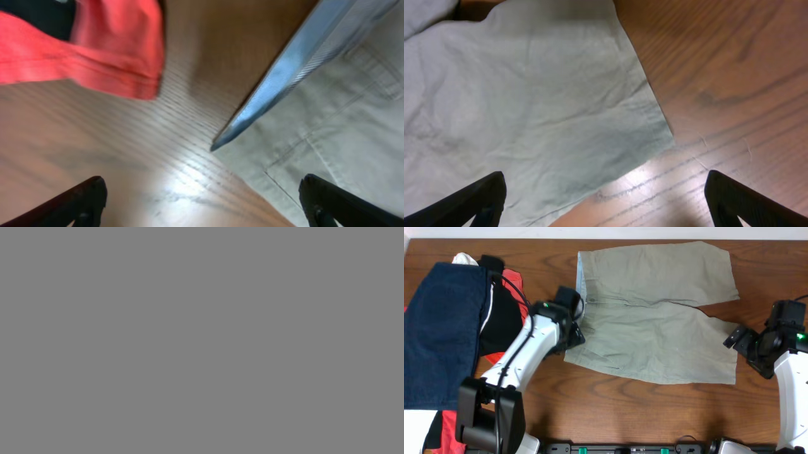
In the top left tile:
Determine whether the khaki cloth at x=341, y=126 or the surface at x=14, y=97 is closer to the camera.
the khaki cloth at x=341, y=126
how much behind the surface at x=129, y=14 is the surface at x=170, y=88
Around 2.8 centimeters deeper.
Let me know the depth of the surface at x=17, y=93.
18.4 centimeters from the camera.
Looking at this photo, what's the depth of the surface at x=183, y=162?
18.6 centimeters.
